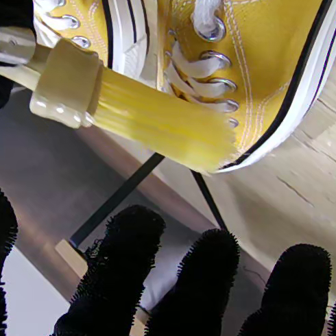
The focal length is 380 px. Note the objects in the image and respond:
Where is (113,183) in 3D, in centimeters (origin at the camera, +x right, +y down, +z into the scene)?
(-8.2, 2.4, 54.9)

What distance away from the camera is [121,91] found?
0.475 ft

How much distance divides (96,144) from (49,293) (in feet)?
0.758

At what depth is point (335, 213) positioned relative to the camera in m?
0.283

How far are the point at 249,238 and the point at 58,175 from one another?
0.959 ft

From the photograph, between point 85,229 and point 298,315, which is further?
point 85,229

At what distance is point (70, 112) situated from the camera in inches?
5.23

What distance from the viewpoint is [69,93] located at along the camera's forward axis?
0.134 meters

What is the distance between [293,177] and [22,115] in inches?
18.23

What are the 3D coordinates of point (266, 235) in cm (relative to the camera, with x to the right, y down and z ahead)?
(10.4, 7.3, 41.2)

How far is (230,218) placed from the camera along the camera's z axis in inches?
17.90

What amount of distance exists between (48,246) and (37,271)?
1.56 inches

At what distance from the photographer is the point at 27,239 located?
53.1 centimetres

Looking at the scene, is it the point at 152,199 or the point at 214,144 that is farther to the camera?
the point at 152,199

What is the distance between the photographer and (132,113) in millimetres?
146

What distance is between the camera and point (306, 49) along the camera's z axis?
0.145m

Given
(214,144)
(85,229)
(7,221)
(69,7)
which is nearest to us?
(7,221)
